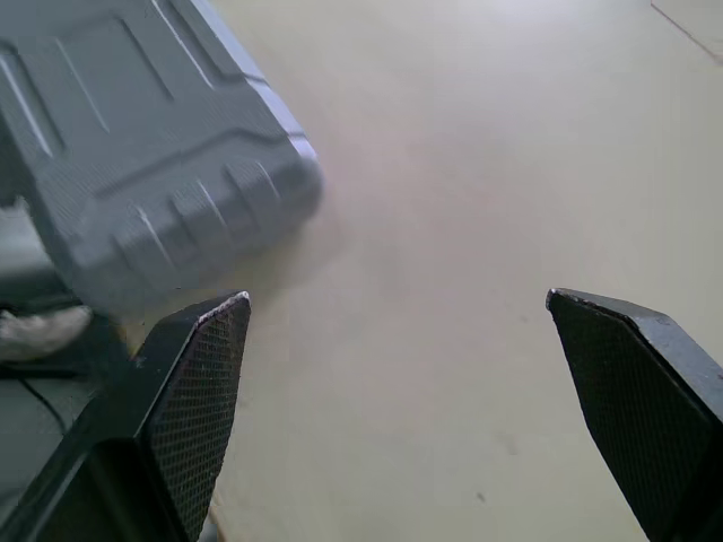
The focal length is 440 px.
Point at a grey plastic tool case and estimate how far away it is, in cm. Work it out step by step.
Location: (159, 164)
Edge pixels: (24, 195), (243, 49)
Size in pixels = √((243 − 24)² + (195 − 49)²) = 263 px
Physical size ≈ 11.5 cm
Depth = focal length × physical size ÷ size in pixels = 440 × 11.5 ÷ 263 = 19.2 cm
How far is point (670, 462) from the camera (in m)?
0.063
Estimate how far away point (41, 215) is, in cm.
17.2
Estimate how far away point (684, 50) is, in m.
0.328
